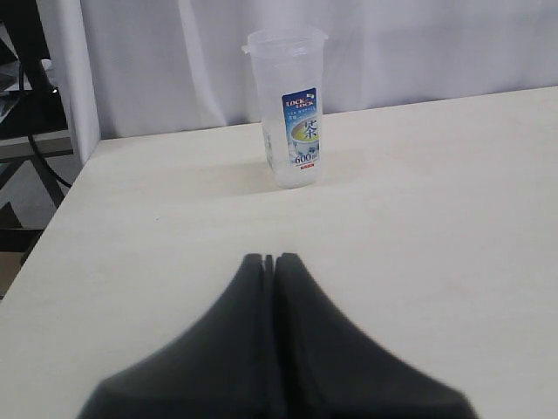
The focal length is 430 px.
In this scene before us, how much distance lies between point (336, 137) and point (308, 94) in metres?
0.17

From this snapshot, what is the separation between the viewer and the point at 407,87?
0.68m

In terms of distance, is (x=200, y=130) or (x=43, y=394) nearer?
(x=43, y=394)

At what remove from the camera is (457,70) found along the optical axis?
0.67 m

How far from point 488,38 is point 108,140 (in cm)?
60.3

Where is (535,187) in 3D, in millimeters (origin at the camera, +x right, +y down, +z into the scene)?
(278, -3, 466)

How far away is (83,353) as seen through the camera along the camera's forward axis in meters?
0.34

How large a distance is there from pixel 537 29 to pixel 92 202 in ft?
2.23

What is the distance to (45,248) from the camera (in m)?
0.46

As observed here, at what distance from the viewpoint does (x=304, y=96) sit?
0.45 metres

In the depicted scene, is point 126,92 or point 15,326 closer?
point 15,326

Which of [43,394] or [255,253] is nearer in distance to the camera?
[43,394]

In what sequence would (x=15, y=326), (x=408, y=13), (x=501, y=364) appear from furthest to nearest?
1. (x=408, y=13)
2. (x=15, y=326)
3. (x=501, y=364)

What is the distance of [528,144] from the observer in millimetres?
545

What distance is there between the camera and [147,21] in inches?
23.01

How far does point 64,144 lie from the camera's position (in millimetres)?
722

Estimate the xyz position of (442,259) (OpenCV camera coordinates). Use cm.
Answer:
(14.8, 6.2, 38.6)

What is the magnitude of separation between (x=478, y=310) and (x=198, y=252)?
0.25 m

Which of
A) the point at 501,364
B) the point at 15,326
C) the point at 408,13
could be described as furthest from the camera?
the point at 408,13

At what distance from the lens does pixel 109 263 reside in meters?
0.43

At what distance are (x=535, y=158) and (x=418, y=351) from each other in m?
0.33

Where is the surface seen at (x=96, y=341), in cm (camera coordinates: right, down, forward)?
(-14.5, 12.1, 34.7)

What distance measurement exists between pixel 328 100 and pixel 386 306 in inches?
16.03
